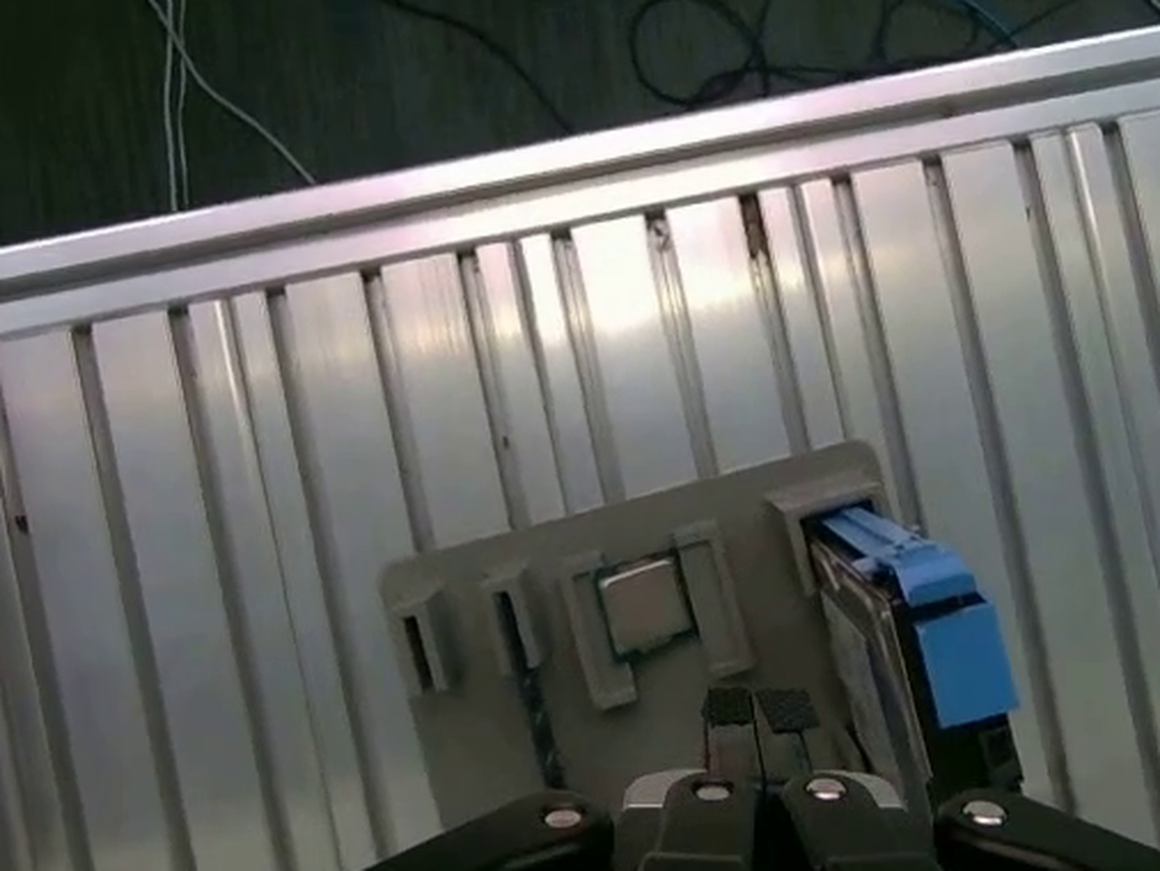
Query: What is the distance between the camera and the slatted table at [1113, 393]?
Result: The slatted table appears at a camera distance of 386 millimetres.
Query: How broad is the small chip?
Result: From the image, the width of the small chip is estimated at 32 millimetres.
Query: Estimate the distance that separates the grey holder at [482, 748] and the slatted table.
Result: The real-world distance between the grey holder and the slatted table is approximately 300 millimetres.
Query: How far does the grey holder lie from the point of view of this shot?
Result: Measured from the camera, the grey holder is 362 millimetres away.
